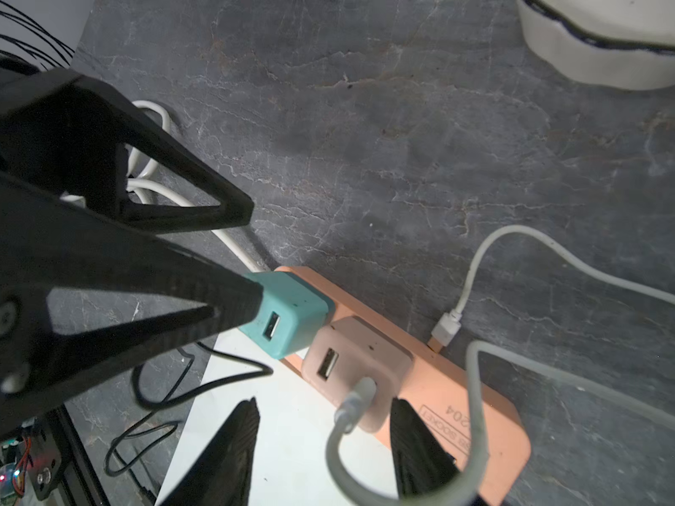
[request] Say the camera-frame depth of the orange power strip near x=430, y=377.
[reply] 147 mm
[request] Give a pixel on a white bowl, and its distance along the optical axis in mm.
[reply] x=627, y=52, 118 mm
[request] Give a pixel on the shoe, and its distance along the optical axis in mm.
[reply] not in this picture
